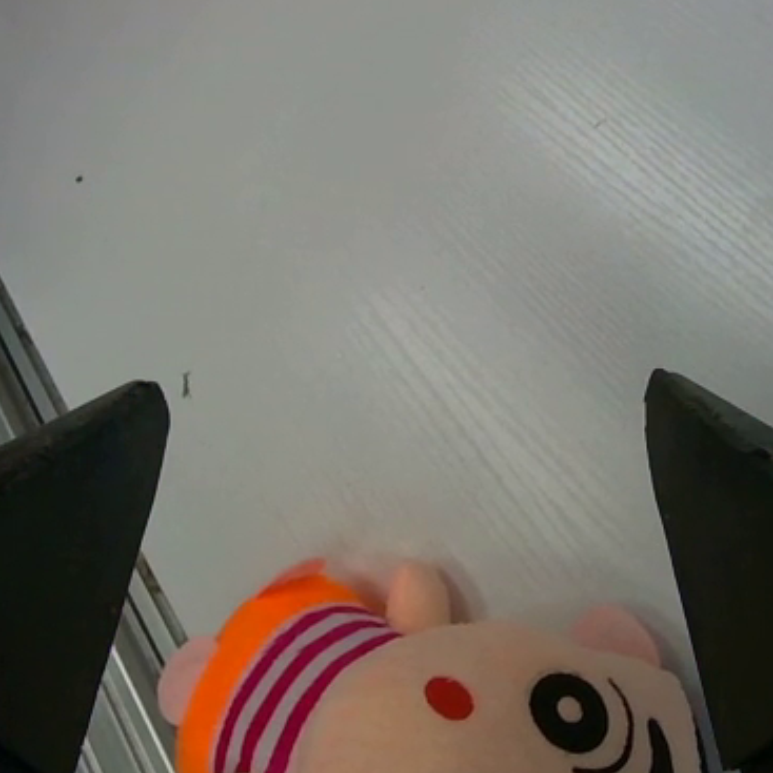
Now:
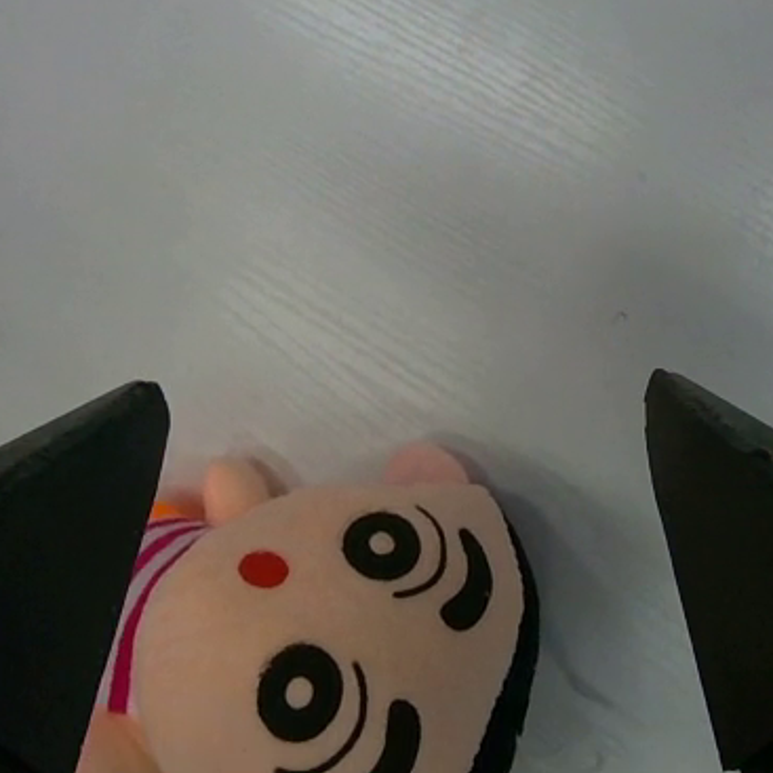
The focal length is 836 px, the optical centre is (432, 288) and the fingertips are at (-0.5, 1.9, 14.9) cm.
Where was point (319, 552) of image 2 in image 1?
[505, 698]
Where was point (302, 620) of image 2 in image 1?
[478, 764]
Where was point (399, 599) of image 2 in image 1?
out of view
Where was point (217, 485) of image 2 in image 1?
[405, 588]
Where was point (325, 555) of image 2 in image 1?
[511, 703]
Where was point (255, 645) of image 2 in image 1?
out of view
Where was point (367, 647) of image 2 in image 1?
out of view
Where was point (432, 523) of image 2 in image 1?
[623, 703]
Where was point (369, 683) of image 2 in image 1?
out of view
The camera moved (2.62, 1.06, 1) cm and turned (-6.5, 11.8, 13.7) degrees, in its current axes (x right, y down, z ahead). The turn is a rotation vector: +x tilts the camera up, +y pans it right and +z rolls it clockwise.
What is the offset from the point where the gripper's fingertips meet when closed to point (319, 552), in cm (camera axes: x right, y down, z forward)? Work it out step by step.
In image 1: (505, 698)
Lens distortion: small
Corrected for the turn = (505, 698) rotated by (6.5, -11.8, -13.7) degrees = (414, 577)
Disparity in x = 414 - 319 = 95 px
Pixels from centre = 414 - 432 = -18 px
Depth = (focal length * move right - pixels from centre * move ahead) / disparity = (836 * 2.62 - (-18) * 1) / 95 = (2190.32 - (-18)) / 95 = 2208.32 / 95 = 23.2 cm
Right of the camera = (x - centre x) * depth / focal length = (319 - 432) * 23.2 / 836 = -3.1 cm
Down from the camera = (y - centre y) * depth / focal length = (552 - 288) * 23.2 / 836 = 7.3 cm
Offset = (right, down, depth) - fingertips = (-3.1, 7.3, 23.2) - (-0.5, 1.9, 14.9) = (-2.6, 5.4, 8.3) cm
Would the fingertips close on that exact spot? no
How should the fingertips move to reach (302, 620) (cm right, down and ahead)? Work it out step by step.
In image 1: (478, 764)
Lens distortion: small
Corrected for the turn = (478, 764) rotated by (6.5, -11.8, -13.7) degrees = (403, 642)
Disparity in x = 403 - 302 = 101 px
Pixels from centre = 403 - 432 = -29 px
Depth = (focal length * move right - pixels from centre * move ahead) / disparity = (836 * 2.62 - (-29) * 1) / 101 = (2190.32 - (-29)) / 101 = 2219.32 / 101 = 22.0 cm
Right of the camera = (x - centre x) * depth / focal length = (302 - 432) * 22.0 / 836 = -3.4 cm
Down from the camera = (y - centre y) * depth / focal length = (620 - 288) * 22.0 / 836 = 8.7 cm
Offset = (right, down, depth) - fingertips = (-3.4, 8.7, 22.0) - (-0.5, 1.9, 14.9) = (-2.9, 6.8, 7.1) cm
Would the fingertips close on that exact spot? no
